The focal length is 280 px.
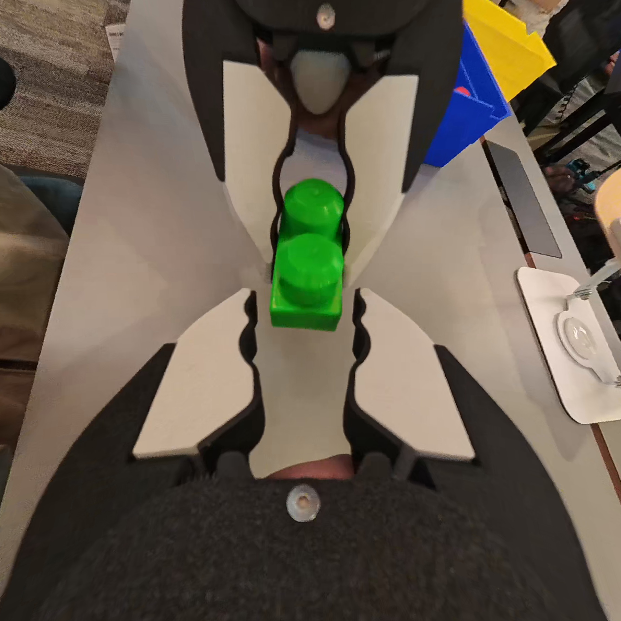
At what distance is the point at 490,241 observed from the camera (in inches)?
16.97

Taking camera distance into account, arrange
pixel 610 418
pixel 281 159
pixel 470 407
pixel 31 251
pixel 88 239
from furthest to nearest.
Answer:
1. pixel 610 418
2. pixel 31 251
3. pixel 88 239
4. pixel 281 159
5. pixel 470 407

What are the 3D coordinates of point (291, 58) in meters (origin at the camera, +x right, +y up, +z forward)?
(-0.007, 0.096, 0.105)

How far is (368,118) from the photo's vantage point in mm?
109

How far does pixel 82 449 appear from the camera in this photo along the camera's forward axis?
0.198ft

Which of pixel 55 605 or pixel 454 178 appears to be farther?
pixel 454 178

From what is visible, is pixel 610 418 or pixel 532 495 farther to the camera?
pixel 610 418

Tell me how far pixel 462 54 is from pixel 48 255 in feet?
2.027

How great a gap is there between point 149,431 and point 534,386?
1.426ft

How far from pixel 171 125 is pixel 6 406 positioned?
0.287 m

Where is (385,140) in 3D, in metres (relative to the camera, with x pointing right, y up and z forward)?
(0.030, 0.069, 0.112)

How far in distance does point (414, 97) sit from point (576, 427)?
450 mm

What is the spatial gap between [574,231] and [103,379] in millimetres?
2266

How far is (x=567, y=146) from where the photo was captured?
223.4 cm

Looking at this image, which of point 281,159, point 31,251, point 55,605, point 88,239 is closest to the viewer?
point 55,605

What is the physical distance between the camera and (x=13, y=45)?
100.8cm

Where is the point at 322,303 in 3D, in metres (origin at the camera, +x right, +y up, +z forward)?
(0.005, 0.003, 0.118)

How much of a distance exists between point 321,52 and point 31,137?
52.75 inches

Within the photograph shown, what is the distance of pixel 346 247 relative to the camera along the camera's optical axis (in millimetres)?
137

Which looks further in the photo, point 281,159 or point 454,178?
point 454,178

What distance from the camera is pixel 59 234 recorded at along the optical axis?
1.037ft

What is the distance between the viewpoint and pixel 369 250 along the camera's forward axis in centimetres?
13.8

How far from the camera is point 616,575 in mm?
296
